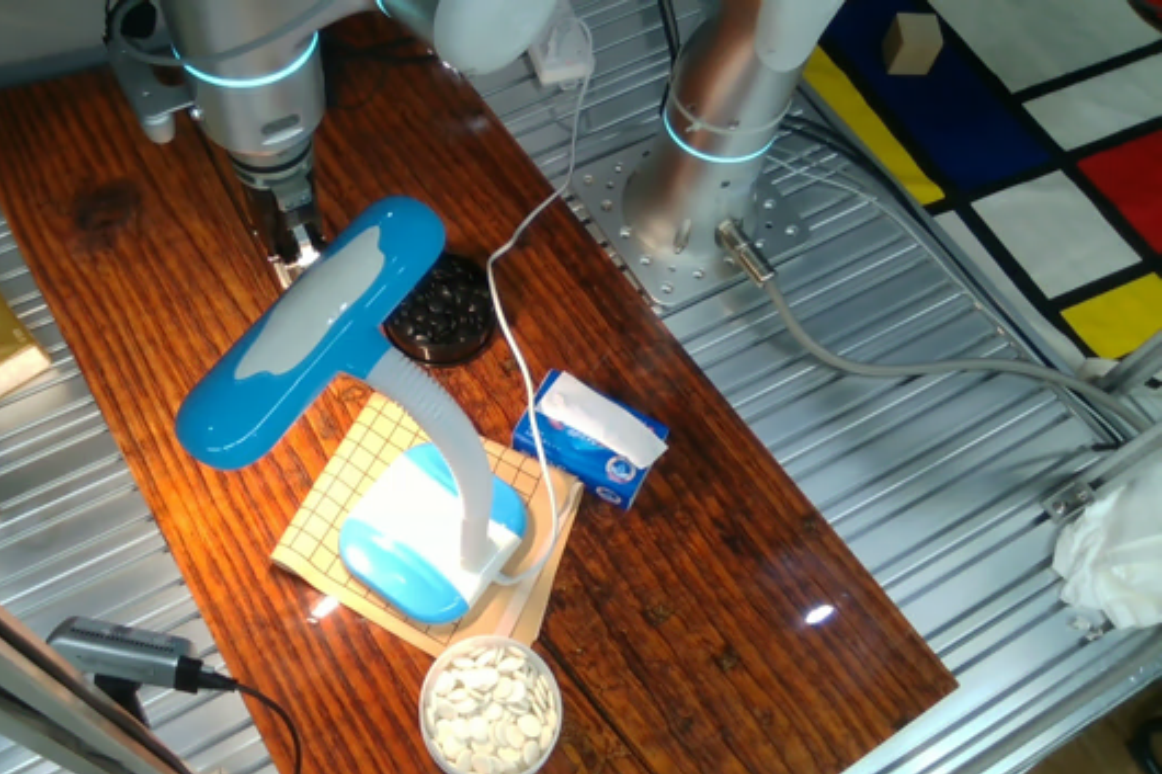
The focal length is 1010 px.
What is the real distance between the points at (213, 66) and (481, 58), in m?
0.177
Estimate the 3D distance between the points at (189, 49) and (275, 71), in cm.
5.6
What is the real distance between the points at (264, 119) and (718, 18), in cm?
48.3
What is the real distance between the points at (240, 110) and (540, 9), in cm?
21.6
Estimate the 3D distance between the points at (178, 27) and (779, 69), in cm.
58.2
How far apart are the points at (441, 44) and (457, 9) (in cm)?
2.9
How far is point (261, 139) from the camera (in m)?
0.724
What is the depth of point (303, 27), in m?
0.670
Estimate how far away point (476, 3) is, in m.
0.602
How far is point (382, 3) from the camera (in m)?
0.654
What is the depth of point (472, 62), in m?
0.638
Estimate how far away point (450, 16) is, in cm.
60.9
